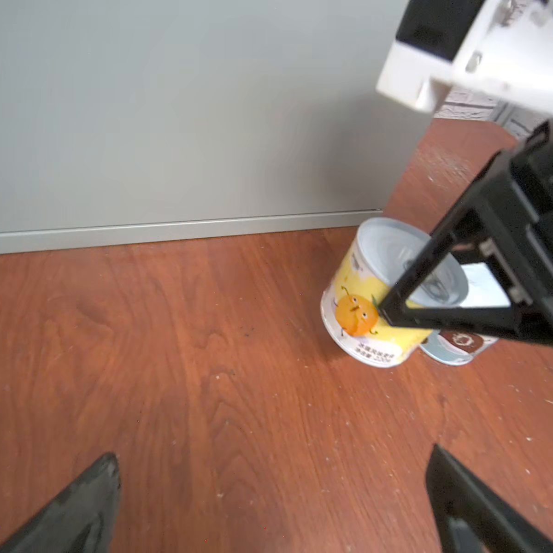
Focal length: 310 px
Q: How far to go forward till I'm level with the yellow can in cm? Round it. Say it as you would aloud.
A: Ten centimetres
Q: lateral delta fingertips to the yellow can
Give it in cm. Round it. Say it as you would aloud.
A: Right: six centimetres
